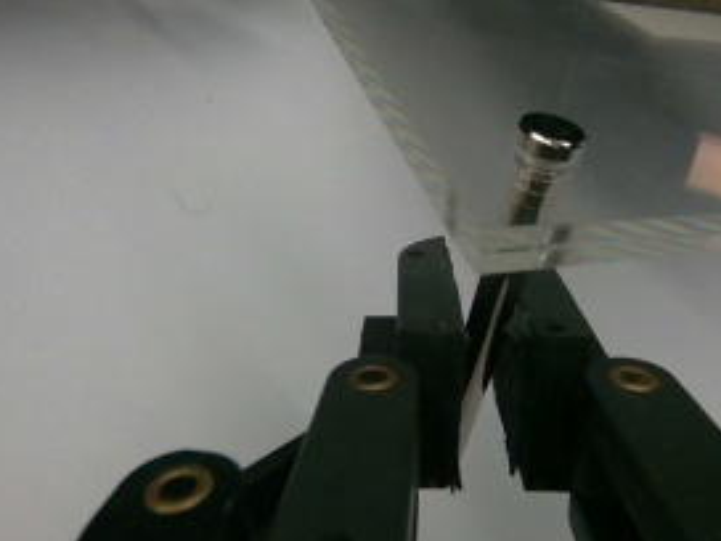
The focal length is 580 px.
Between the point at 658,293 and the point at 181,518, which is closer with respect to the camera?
the point at 181,518

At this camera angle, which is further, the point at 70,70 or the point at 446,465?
the point at 70,70

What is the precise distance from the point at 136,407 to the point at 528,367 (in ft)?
0.365

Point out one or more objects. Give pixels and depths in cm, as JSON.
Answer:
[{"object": "metal standoff post", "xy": [547, 165], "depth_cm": 7.3}]

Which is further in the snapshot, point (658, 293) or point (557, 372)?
point (658, 293)

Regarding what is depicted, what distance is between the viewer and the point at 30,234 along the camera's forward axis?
6.94 inches

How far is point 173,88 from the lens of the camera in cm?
21.8

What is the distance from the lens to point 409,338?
7.4 centimetres

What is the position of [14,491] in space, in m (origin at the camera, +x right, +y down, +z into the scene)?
(-0.076, 0.049, 0.137)

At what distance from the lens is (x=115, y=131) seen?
203 millimetres

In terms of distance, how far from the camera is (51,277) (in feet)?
0.554

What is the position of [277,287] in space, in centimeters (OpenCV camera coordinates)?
(-2.4, 0.5, 17.3)

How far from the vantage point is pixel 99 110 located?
0.208m

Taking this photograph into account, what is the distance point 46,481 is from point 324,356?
0.069m

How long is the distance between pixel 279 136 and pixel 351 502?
0.570 feet

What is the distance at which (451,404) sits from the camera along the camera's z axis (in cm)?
7.3

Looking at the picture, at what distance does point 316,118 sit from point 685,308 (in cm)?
14.6

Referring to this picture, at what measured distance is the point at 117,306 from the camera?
165 mm
